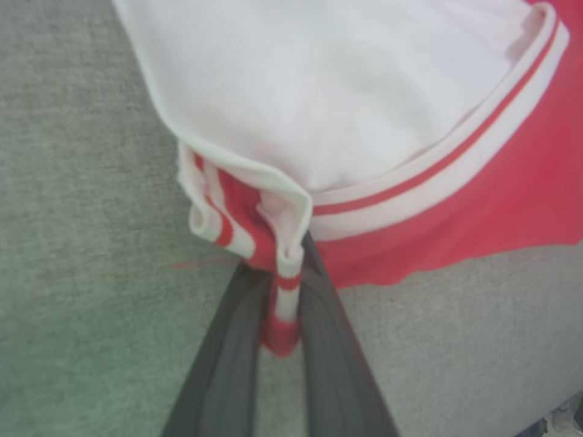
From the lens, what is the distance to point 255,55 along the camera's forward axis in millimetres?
82

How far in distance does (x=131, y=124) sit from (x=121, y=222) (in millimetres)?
28

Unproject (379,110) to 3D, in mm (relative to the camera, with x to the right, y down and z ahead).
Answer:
(28, -34, 93)

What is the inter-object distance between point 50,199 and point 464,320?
15.5cm

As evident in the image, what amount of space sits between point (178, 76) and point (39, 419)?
4.10 inches

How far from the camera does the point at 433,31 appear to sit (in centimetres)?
9.6

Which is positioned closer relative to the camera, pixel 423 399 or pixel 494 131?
pixel 494 131

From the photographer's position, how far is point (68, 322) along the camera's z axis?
8.2cm

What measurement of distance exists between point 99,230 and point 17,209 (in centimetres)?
2.0

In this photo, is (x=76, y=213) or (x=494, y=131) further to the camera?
(x=494, y=131)

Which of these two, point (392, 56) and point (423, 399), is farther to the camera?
point (423, 399)

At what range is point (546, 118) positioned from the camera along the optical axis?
0.118 metres

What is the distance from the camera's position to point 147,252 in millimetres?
86

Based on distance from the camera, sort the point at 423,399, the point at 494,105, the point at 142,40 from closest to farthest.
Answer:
the point at 142,40 < the point at 494,105 < the point at 423,399

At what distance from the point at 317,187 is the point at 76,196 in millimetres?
67

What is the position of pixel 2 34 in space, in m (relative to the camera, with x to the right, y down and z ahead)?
(-0.074, -0.047, 0.071)

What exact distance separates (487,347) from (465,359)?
14mm

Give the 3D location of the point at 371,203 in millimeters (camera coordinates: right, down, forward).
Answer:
(25, -5, 94)

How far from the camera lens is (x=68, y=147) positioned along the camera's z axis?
0.078 m

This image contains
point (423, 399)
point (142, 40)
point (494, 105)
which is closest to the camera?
point (142, 40)

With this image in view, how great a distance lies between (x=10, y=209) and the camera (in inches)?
2.95

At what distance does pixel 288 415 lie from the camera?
0.359 ft

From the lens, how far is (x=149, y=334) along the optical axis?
89mm
